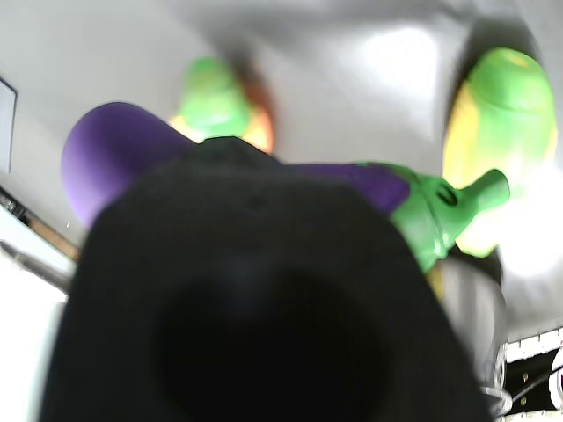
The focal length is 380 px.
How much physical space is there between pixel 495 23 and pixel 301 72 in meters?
0.098

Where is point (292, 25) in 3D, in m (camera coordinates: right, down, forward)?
(0.009, -0.084, 0.152)

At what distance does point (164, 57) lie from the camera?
184 mm

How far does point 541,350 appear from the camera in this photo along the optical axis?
0.990 ft

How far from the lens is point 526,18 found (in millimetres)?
107

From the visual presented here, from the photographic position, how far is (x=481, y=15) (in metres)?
0.116

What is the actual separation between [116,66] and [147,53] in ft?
0.090

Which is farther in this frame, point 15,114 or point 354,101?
point 15,114

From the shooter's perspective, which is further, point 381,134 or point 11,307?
point 11,307

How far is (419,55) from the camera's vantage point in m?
0.146

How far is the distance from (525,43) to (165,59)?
182 mm

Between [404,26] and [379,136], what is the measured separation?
6.5 cm

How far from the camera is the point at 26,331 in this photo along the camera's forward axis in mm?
401

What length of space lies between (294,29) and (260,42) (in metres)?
0.019

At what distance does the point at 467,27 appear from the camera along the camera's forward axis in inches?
4.89

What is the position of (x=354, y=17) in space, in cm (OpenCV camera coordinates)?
(3.5, -8.4, 14.1)

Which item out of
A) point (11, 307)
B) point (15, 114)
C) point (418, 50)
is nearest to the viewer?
point (418, 50)

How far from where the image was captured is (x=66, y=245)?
0.439 m

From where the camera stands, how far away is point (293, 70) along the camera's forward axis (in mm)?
172

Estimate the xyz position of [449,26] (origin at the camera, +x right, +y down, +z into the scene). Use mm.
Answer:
(75, -79, 128)

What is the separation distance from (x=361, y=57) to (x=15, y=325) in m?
0.505

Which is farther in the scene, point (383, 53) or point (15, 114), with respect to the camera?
point (15, 114)

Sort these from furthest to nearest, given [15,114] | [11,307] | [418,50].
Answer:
[11,307]
[15,114]
[418,50]
